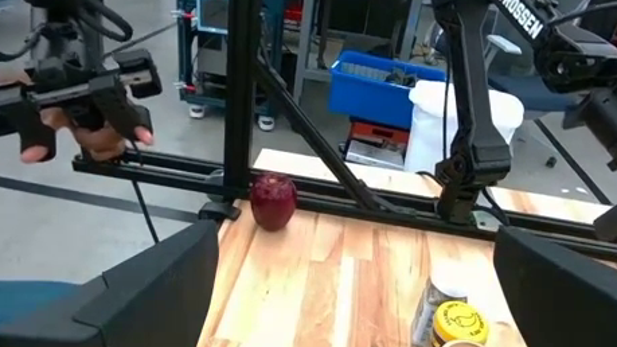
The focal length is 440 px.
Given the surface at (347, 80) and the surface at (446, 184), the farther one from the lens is the surface at (347, 80).
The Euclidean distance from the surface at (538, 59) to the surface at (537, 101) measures 2.1 metres.
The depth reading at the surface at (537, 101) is 2.4 metres.
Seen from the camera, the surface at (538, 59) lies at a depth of 0.5 metres.
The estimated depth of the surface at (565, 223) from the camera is 0.7 metres.
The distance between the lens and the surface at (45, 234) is 1.7 metres.
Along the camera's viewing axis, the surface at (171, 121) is 2.6 metres out.
